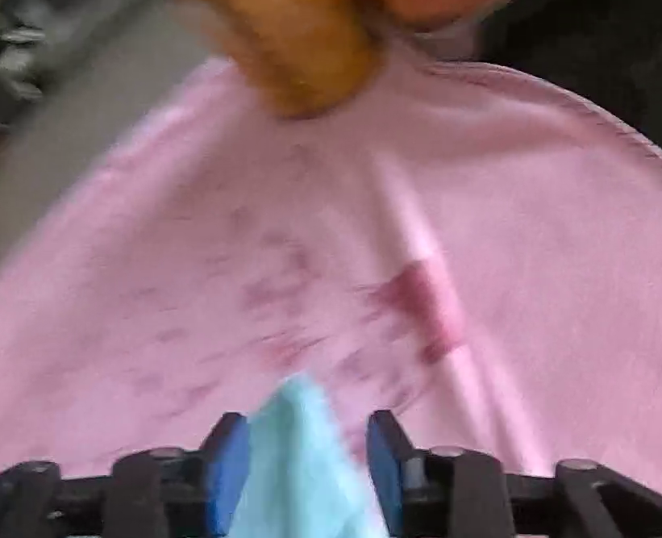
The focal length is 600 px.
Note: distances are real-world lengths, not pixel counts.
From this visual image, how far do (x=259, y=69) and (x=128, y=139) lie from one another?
186 mm

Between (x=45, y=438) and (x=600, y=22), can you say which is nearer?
(x=600, y=22)

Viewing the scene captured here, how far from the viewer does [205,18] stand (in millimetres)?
321

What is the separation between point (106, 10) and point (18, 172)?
68.7 centimetres

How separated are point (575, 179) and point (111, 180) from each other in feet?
1.20

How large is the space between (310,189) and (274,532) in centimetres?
18.6

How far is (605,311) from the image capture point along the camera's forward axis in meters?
0.21

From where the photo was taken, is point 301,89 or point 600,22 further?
point 301,89

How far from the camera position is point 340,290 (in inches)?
11.07

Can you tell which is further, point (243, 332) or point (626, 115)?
point (243, 332)

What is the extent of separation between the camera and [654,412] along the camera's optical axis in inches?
7.02

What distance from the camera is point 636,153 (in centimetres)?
23.0

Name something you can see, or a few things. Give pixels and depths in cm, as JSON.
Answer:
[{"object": "light blue garment", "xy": [301, 502], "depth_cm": 21.4}, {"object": "pink cloth", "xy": [543, 251], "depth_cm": 23.4}]

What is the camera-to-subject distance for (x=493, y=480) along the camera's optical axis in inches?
3.36

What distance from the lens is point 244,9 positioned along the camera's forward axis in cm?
31.1

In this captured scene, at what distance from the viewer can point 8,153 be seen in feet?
6.53

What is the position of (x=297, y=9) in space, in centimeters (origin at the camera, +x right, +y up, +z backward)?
(-1.8, 14.9, -32.3)

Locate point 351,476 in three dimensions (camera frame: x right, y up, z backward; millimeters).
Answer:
(8, -80, -223)
